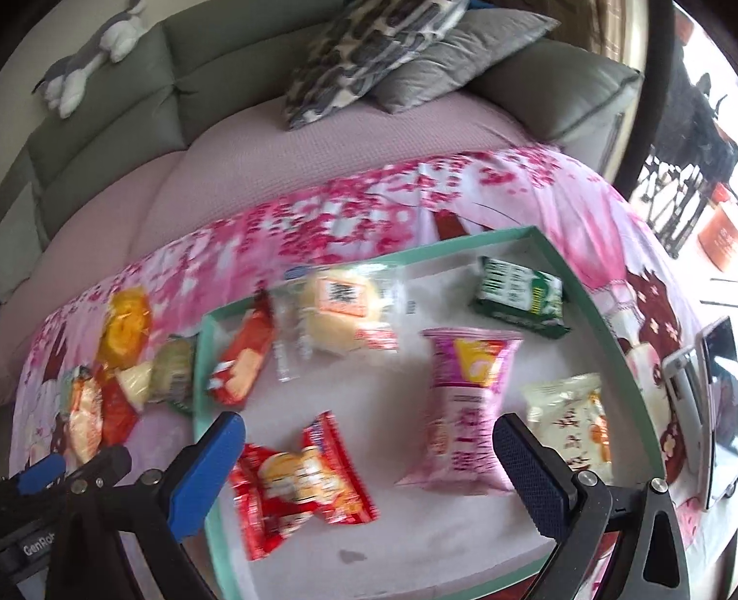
The distance from the camera to the pink packet located at (463, 412) is 0.138 m.
The distance from the camera to pixel (366, 115) is 0.416 m.
The distance from the camera to pixel (287, 569) is 0.124 m.
The distance from the camera to pixel (309, 184) is 0.360 m.
The distance from the camera to pixel (248, 214) is 0.330 m.
The distance from the camera to pixel (365, 425) is 0.177 m.
Checking pixel (267, 136) against pixel (334, 276), the one with less depth is pixel (334, 276).
